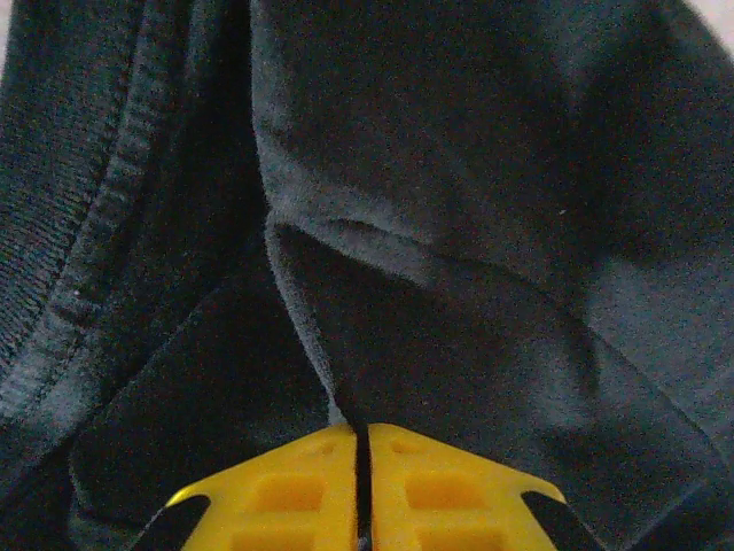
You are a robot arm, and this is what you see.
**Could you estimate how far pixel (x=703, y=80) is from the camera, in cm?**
About 10 cm.

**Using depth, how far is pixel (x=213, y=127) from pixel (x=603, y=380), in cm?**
Just about 12 cm.

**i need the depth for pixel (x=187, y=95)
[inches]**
The camera is 3 in from pixel (x=187, y=95).

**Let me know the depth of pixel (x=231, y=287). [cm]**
Roughly 9 cm from the viewpoint.

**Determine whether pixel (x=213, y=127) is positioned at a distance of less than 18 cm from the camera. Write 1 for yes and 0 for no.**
1

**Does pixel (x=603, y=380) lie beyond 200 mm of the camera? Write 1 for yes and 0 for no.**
0

